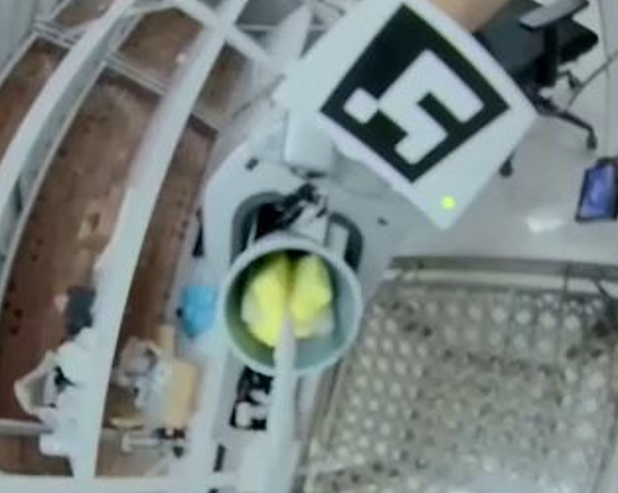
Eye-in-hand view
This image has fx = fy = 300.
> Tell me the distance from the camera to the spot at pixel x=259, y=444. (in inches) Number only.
36.6
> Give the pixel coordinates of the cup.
x=293, y=304
